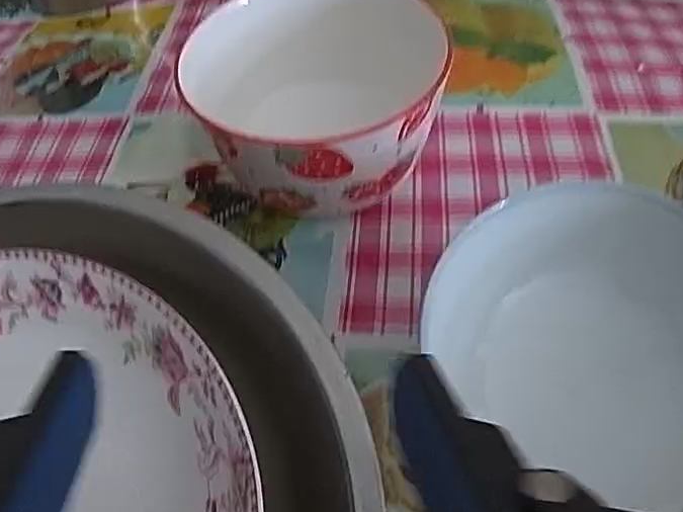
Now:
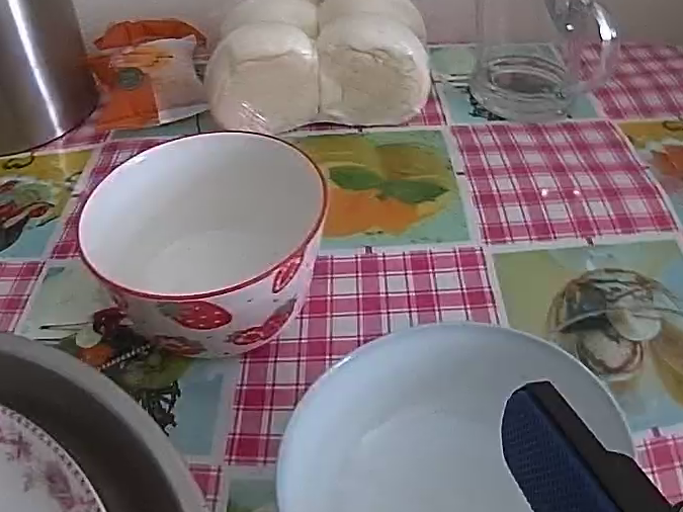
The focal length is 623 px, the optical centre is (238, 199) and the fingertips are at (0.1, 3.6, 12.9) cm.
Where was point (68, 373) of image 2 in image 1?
[181, 228]
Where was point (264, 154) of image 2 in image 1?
out of view
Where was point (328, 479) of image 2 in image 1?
[469, 343]
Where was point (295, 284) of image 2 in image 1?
[419, 133]
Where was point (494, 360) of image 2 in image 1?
[634, 225]
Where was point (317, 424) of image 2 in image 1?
[456, 284]
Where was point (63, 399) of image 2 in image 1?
[175, 257]
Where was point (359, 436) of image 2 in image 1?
[500, 298]
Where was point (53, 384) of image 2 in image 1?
[163, 240]
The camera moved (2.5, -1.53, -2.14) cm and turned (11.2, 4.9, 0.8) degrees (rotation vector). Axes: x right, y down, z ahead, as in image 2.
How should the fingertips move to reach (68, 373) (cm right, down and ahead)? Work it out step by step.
In image 1: (181, 228)
Lens distortion: too large to triangulate
Estimated depth ≈ 20.7 cm
Right of the camera ≈ -6.0 cm
Down from the camera ≈ 6.1 cm
Offset = (right, down, depth) - fingertips = (-6.0, 6.1, 20.7) - (0.1, 3.6, 12.9) = (-6.1, 2.5, 7.8) cm
Between the fingers? no
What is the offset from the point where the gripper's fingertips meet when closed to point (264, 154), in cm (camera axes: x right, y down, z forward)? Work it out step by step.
In image 1: out of view, so can't triangulate
Estimated depth ≈ 31.0 cm
Right of the camera = (x - centre x) * depth / focal length = (264 - 238) * 31.0 / 623 = 1.3 cm
Down from the camera = (y - centre y) * depth / focal length = (154 - 199) * 31.0 / 623 = -2.2 cm
Offset = (right, down, depth) - fingertips = (1.3, -2.2, 31.0) - (0.1, 3.6, 12.9) = (1.2, -5.8, 18.1) cm
Between the fingers? no
